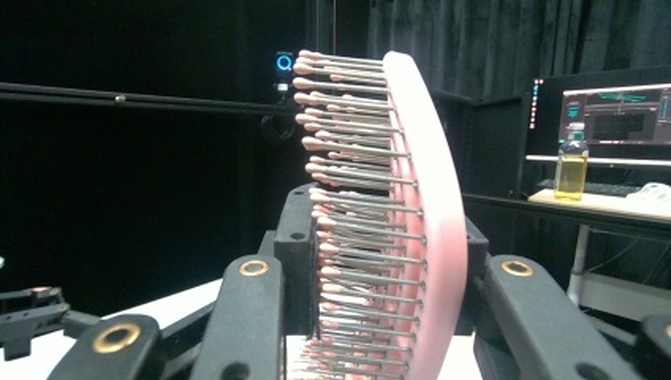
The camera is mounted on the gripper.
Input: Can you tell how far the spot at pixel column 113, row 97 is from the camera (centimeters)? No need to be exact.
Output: 98 centimeters
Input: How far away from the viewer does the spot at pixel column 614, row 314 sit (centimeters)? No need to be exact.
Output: 135 centimeters
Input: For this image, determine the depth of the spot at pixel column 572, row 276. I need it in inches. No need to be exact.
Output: 55 inches
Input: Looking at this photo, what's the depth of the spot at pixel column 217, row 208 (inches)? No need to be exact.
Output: 52 inches
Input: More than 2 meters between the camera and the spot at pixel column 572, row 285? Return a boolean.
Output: false
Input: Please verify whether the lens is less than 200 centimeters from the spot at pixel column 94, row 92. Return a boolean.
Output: true
